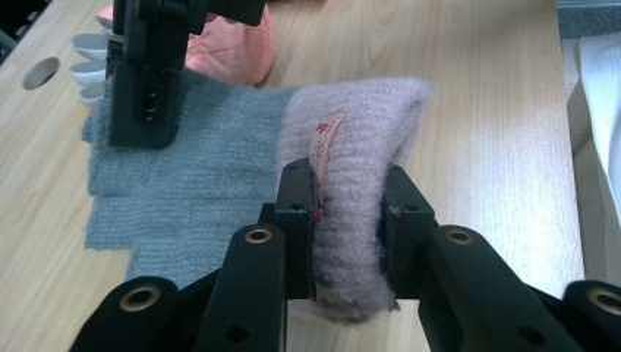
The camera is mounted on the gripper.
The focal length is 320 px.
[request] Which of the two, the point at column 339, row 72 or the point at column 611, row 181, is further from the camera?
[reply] The point at column 339, row 72.
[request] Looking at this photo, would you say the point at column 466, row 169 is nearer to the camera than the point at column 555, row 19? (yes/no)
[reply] Yes.
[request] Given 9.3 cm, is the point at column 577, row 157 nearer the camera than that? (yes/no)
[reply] No.
